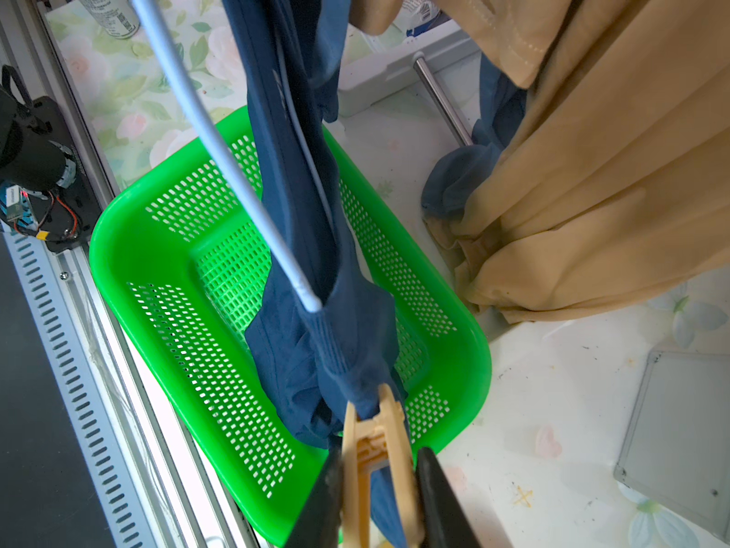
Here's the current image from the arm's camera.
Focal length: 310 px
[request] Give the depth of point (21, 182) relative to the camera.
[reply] approx. 37.1 centimetres
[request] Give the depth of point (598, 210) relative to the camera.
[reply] approx. 27.0 centimetres
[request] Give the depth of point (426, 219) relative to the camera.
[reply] approx. 40.5 centimetres
